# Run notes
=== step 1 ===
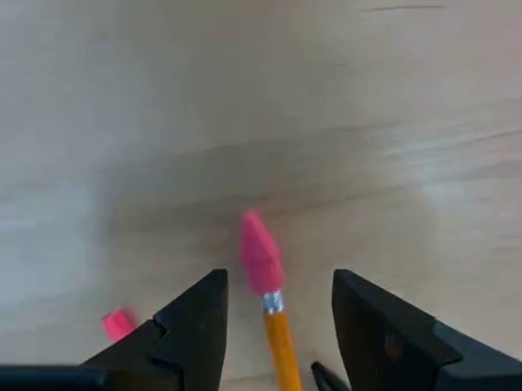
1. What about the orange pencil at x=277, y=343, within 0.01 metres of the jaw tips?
no
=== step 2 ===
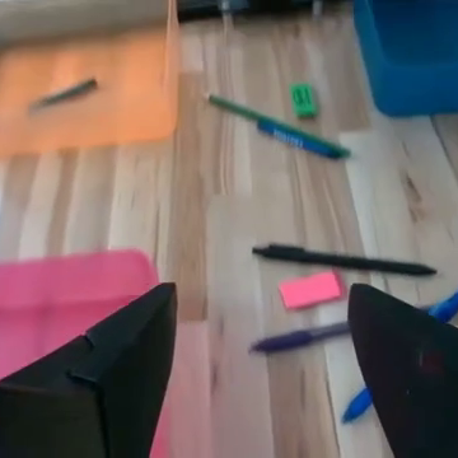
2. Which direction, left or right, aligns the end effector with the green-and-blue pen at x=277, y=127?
right
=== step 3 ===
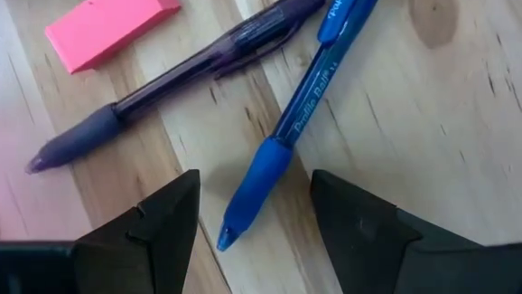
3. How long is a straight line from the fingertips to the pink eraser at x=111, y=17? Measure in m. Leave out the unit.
0.085
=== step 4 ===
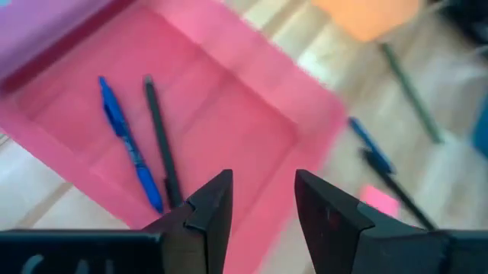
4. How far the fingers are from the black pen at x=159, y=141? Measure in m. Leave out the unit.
0.159
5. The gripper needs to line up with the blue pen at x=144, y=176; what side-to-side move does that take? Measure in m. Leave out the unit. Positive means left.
+0.102
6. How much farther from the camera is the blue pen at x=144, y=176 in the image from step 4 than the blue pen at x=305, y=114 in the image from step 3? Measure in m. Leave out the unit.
0.123
